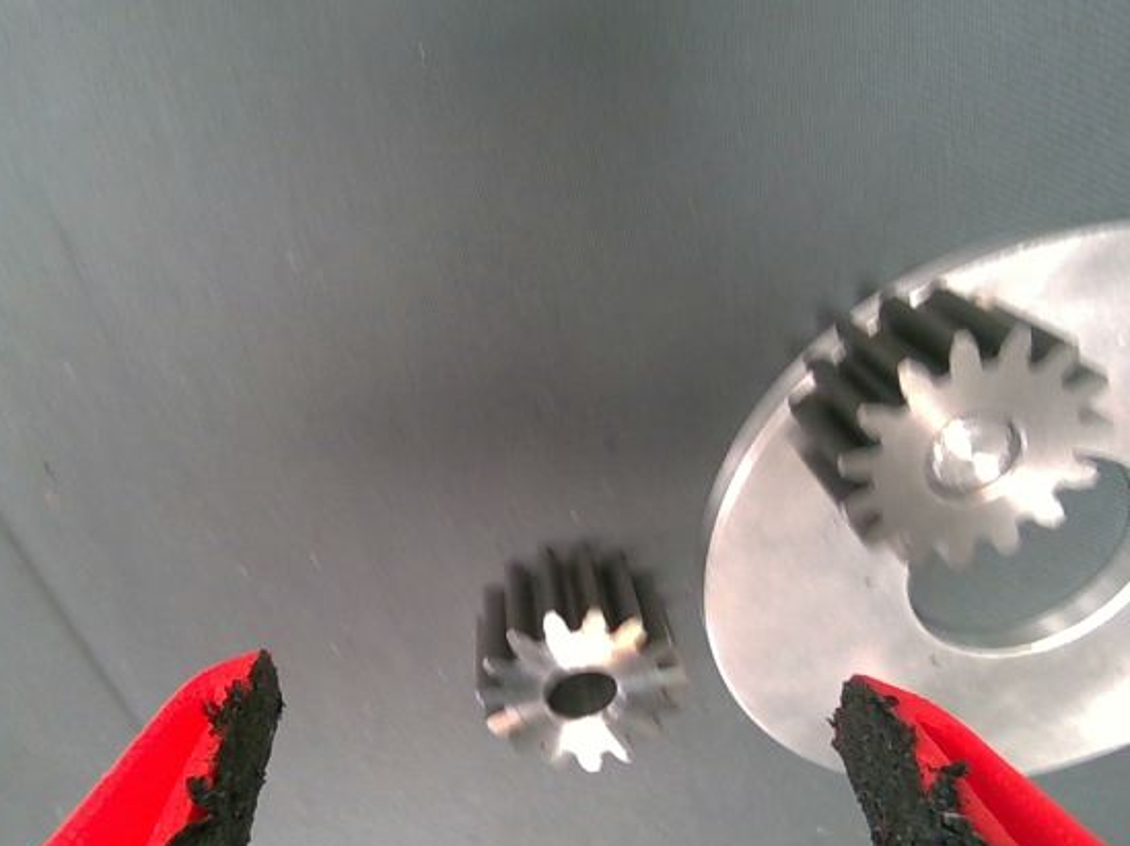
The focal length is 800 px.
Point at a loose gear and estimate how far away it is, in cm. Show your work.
Location: (583, 686)
Opposite edges: (540, 556), (603, 756)
Size in the image = sqrt((603 - 540)^2 + (756 - 556)^2) = 210 px
Real size ≈ 4.4 cm
Depth = focal length * real size / size in the image = 800 * 4.4 / 210 = 16.8 cm
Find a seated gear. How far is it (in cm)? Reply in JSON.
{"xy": [962, 445], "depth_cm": 12.1}
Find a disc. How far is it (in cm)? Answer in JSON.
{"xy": [801, 620], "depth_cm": 17.2}
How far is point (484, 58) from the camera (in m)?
0.13
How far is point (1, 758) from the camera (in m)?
0.20
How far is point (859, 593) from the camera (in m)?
0.17
